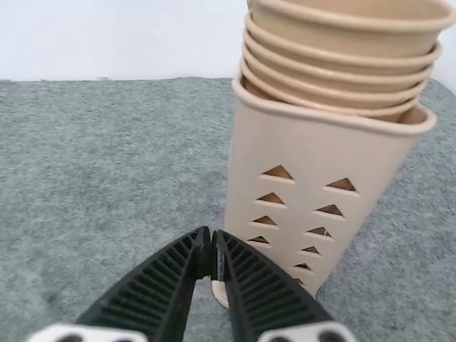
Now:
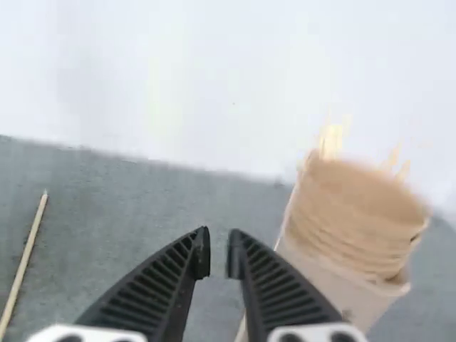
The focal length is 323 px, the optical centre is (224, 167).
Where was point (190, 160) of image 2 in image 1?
[143, 76]
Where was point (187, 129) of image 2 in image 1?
[126, 36]
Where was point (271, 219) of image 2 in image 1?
hidden
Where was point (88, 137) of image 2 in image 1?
[12, 73]
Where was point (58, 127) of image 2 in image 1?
out of view
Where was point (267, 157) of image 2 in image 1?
[232, 54]
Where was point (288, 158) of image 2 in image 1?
hidden
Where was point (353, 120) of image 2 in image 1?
out of view
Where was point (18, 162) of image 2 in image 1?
out of view
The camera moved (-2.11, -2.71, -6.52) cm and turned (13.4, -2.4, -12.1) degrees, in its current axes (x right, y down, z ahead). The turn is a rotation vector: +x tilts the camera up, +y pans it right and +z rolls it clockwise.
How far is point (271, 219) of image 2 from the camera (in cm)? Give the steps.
In image 1: hidden, so can't triangulate
Depth ≈ 41.9 cm
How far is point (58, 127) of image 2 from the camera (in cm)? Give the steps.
In image 1: out of view, so can't triangulate
Depth ≈ 53.2 cm
